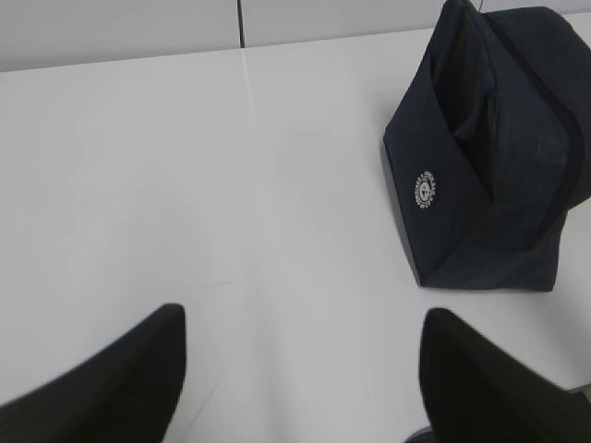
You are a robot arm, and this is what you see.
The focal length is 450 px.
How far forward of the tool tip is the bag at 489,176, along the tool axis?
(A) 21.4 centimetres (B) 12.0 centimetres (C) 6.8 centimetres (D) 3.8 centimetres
A
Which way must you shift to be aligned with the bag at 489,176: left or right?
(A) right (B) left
A
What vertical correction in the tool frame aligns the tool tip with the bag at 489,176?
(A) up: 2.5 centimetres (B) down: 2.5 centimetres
B
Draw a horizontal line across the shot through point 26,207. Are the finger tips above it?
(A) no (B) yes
A
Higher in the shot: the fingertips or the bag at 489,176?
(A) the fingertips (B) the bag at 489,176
B
